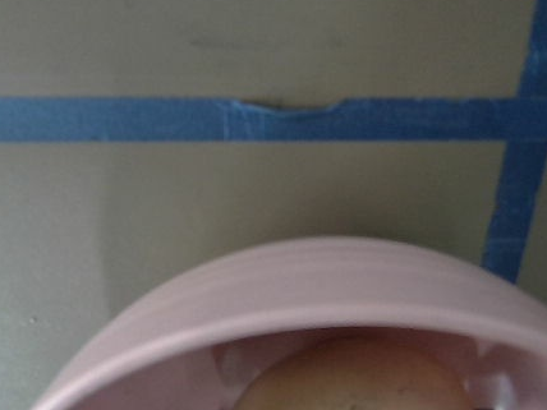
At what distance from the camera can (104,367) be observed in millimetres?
85

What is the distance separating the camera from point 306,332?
0.452 feet

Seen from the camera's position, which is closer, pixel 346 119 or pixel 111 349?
pixel 111 349

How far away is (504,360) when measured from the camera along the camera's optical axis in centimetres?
13.2

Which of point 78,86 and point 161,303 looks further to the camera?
point 78,86

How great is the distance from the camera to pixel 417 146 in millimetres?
126

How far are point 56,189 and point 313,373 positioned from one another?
69mm

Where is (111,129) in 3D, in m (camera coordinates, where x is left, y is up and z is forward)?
(0.034, 0.016, 0.126)

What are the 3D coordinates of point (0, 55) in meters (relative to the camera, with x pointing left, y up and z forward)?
(0.053, 0.029, 0.119)

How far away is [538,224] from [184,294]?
0.09m

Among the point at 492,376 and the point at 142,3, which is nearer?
the point at 142,3

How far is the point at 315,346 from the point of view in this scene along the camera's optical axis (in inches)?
5.29

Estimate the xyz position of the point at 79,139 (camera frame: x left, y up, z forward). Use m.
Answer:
(0.041, 0.014, 0.127)

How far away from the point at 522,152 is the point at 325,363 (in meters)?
0.06

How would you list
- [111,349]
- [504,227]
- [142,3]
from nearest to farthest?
[111,349] < [142,3] < [504,227]

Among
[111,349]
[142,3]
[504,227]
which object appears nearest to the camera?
[111,349]

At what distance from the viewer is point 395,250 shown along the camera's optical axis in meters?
0.11

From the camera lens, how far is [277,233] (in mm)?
137

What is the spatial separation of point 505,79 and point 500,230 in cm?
3.6

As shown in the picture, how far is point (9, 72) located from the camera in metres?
0.12

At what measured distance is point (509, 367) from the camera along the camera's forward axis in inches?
5.19

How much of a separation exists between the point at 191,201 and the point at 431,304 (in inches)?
2.62

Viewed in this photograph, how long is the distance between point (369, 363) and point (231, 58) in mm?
70
